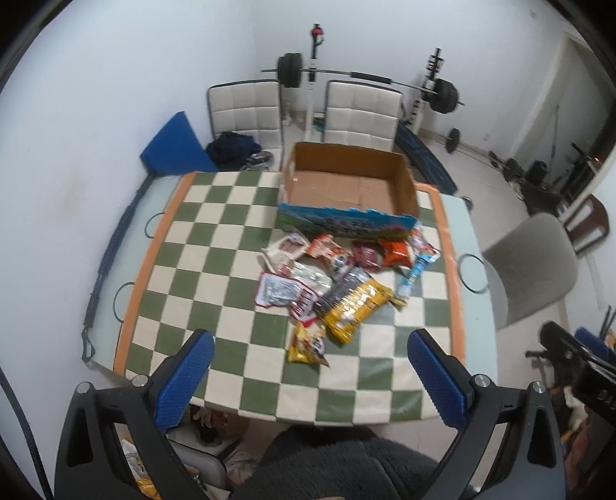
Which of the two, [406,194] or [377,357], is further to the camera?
[406,194]

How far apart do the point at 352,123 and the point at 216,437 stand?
1.74 meters

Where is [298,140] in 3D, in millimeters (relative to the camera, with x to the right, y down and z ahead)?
(-100, -1135, 1977)

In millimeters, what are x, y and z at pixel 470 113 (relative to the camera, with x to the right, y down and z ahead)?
(1742, -1604, 1698)

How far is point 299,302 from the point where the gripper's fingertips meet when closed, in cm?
38.8

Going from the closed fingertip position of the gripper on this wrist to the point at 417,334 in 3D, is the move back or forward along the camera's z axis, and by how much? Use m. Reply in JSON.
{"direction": "back", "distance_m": 0.024}

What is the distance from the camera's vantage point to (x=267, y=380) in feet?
1.46

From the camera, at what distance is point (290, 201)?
642mm

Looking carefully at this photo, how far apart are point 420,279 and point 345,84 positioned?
1.00 m

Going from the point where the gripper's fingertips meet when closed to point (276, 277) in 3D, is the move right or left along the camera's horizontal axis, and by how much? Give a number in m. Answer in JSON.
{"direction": "left", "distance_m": 0.076}

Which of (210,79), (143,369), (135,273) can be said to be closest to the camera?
(143,369)

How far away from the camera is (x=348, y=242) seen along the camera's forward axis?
60.1 cm

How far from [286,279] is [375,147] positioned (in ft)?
3.38

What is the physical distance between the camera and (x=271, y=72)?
1565mm

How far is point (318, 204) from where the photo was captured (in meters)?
0.65

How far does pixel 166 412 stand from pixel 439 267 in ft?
2.19

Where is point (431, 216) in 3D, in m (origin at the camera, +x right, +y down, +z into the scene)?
(0.385, -0.145, 0.663)

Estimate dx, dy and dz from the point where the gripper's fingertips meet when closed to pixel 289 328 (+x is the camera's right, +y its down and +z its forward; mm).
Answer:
(-42, 110, 369)

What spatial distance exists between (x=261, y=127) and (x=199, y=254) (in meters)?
0.92

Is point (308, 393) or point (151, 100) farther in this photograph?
point (151, 100)

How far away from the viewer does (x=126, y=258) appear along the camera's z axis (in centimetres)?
55.5

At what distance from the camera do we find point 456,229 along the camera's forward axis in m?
0.65

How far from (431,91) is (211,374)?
2242 mm

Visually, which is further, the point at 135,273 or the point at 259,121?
the point at 259,121

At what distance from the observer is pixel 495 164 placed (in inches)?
79.39

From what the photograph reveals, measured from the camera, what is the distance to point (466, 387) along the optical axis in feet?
0.21

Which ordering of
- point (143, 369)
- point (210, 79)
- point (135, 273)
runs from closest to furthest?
point (143, 369), point (135, 273), point (210, 79)
